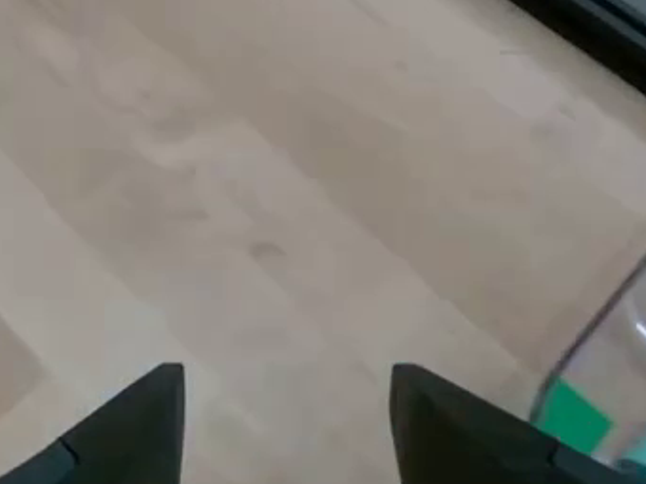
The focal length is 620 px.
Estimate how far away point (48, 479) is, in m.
0.064
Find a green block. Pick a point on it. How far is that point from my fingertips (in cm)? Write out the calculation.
Where the fingertips would meet: pixel (293, 384), depth: about 10.9 cm
Green block: pixel (570, 418), depth: about 21.4 cm
Forward = object depth - fingertip depth = 21.4 - 10.9 = 10.5 cm
Right of the fingertips: about 10.8 cm
Down from the fingertips: about 3.0 cm
Straight-line distance = sqrt(forward^2 + right^2 + down^2) = sqrt(10.5^2 + 10.8^2 + 3.0^2) = 15.4 cm
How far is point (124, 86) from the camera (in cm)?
29.7
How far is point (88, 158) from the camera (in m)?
0.280
